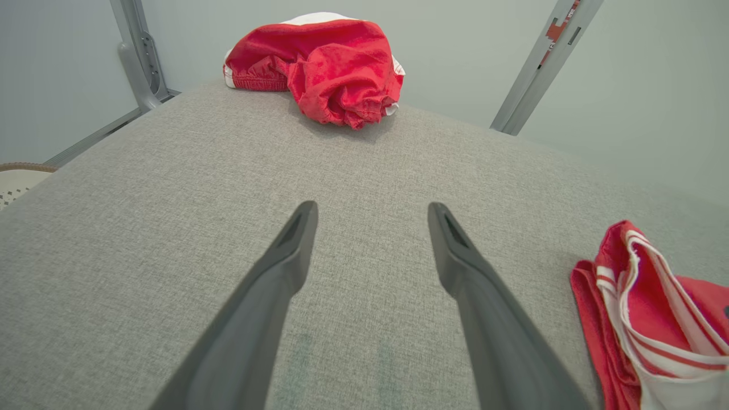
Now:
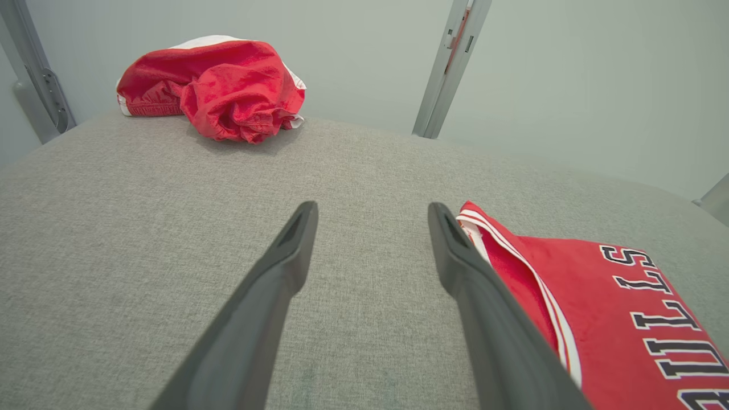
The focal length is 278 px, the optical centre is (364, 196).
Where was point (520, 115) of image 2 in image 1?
[618, 121]
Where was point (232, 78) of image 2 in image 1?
[341, 60]
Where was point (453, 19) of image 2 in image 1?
[560, 7]
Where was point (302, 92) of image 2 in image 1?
[400, 78]
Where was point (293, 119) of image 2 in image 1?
[389, 106]
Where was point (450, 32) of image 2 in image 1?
[555, 20]
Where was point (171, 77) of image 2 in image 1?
[278, 53]
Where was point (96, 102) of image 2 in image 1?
[184, 68]
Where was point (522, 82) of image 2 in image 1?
[628, 84]
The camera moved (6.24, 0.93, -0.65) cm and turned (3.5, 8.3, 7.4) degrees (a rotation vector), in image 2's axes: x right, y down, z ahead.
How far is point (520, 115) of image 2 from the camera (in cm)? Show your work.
Same point in image 1: (618, 121)
Lens distortion: too large to triangulate
Estimated depth ≈ 73.0 cm
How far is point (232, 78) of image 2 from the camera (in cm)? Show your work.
Same point in image 1: (341, 60)
Lens distortion: small
With the camera's turn undone = (341, 60) rotated by (-3.5, -8.3, -7.4) degrees = (285, 84)
Disparity in x = 285 - 232 = 53 px
Pixels from centre = 285 - 364 = -79 px
Depth = (focal length * move right - pixels from centre * move ahead) / disparity = (278 * 6.24 - (-79) * (-0.65)) / 53 = (1734.72 - 51.35) / 53 = 1683.37 / 53 = 31.8 cm
